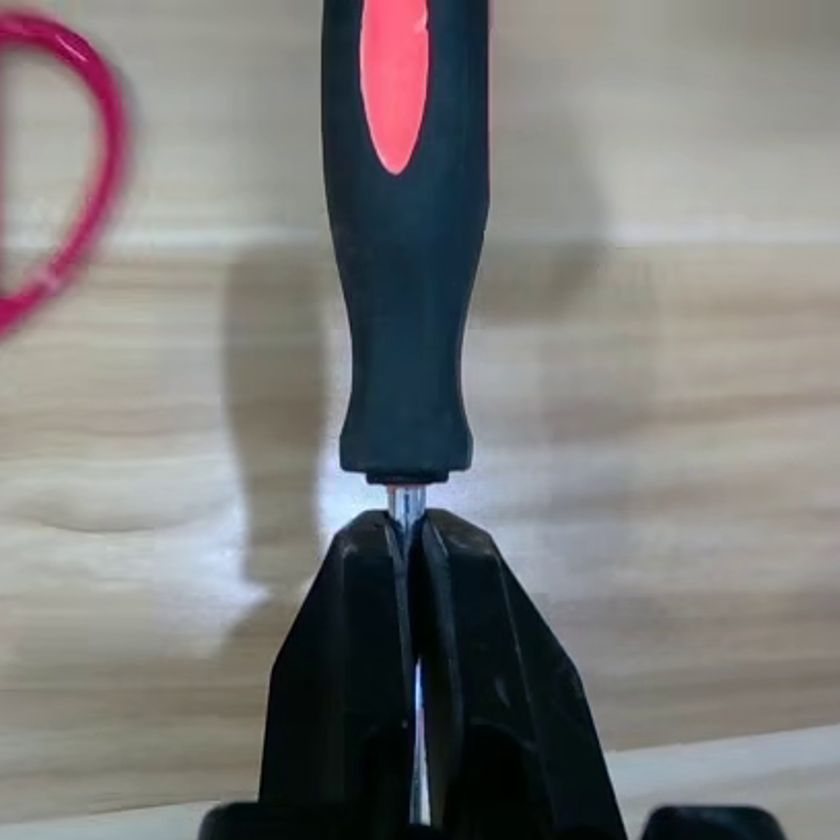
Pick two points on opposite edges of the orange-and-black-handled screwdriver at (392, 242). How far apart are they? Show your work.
Physical size ~ 2.1 cm
Edge pixels: (334, 242), (482, 242)
Size in the image = 482 - 334 = 148 px
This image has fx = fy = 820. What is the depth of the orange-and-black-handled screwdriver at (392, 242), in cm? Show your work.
Depth = focal length * physical size / size in the image = 820 * 2.1 / 148 = 11.6 cm
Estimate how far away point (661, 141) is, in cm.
22.8
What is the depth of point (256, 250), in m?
0.207
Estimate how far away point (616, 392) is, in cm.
21.2
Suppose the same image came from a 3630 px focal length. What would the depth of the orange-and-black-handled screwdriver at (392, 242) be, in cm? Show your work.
Depth = focal length * physical size / size in the image = 3630 * 2.1 / 148 = 51.5 cm
